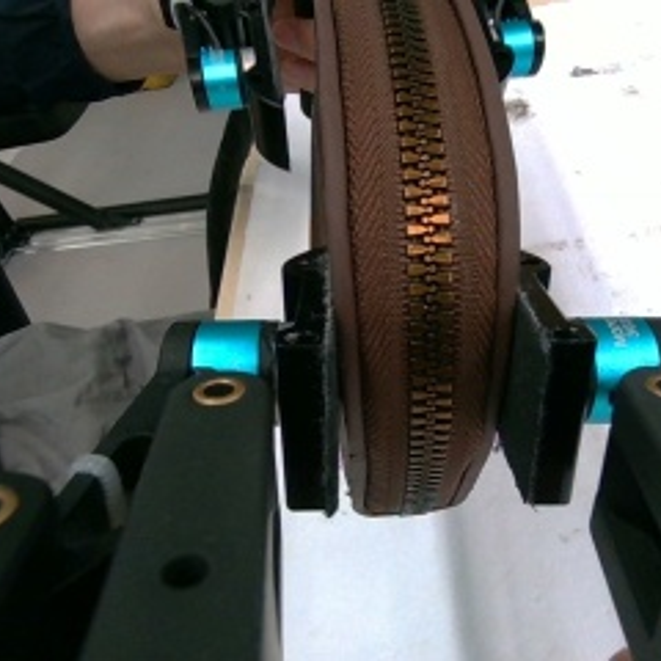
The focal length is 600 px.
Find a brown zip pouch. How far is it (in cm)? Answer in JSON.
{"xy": [414, 152], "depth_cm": 9.0}
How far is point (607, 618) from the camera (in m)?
0.17
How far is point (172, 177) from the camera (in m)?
1.75
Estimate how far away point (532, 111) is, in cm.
37.7
